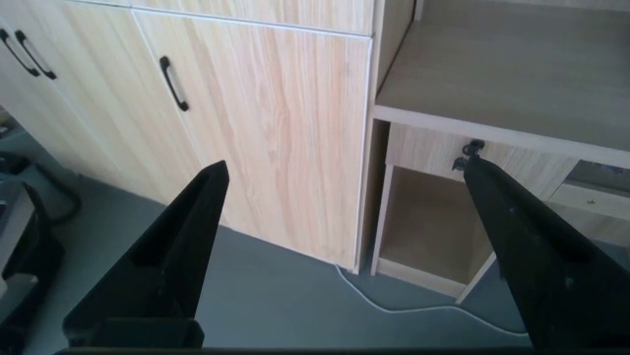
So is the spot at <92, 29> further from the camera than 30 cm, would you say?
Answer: Yes.
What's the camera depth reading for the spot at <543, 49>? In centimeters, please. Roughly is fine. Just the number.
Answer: 59
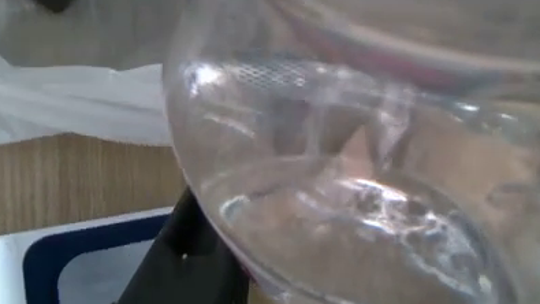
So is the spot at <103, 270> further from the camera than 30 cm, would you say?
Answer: No.
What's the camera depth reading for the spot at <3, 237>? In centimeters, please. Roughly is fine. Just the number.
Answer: 21
